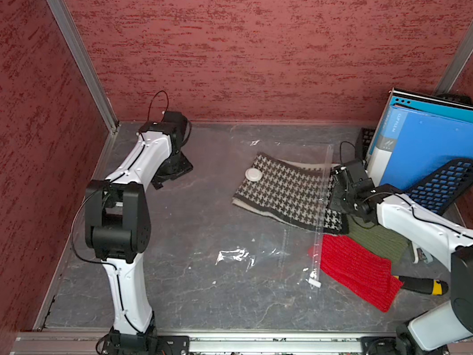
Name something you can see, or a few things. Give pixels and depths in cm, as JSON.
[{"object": "teal notebook", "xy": [415, 100], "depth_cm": 87.9}]
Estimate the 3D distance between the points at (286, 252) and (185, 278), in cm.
28.2
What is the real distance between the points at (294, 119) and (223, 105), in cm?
27.9
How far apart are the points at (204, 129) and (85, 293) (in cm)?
63.8
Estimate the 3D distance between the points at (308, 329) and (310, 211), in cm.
31.3
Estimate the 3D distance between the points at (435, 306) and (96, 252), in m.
0.81
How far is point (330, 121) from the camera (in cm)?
125.7
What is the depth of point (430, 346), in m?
0.62
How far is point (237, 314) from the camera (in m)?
0.81
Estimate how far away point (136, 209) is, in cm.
53.2
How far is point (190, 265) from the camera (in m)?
0.89
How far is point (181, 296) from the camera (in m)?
0.84
